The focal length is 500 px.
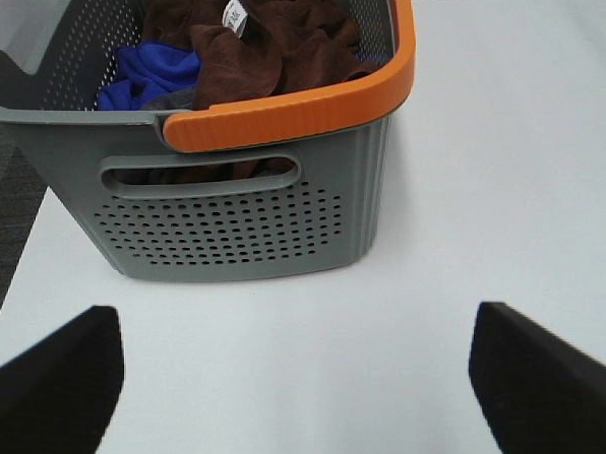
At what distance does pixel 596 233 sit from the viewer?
42.4 cm

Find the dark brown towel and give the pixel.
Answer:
[268, 43]

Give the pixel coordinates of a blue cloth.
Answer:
[146,72]

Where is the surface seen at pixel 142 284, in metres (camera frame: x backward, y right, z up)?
(-0.421, -0.134, -0.048)

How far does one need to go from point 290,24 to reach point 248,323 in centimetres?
28.6

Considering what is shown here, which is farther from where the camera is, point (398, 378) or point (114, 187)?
point (398, 378)

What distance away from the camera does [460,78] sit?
1.837 feet

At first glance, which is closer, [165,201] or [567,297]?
[165,201]

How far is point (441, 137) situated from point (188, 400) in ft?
1.111

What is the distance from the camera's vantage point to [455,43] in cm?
60.2

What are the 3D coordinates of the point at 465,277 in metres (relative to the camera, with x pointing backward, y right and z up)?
(-0.406, 0.129, -0.040)

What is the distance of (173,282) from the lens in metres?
0.420

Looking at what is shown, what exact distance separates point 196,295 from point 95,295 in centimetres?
8.6

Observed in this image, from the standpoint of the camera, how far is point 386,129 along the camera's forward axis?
317 millimetres

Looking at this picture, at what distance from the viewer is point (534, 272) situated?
405 mm

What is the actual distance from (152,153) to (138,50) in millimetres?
226

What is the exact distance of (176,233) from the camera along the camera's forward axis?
0.353 m

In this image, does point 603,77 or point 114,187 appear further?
point 603,77

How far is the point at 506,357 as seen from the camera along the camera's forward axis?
106mm
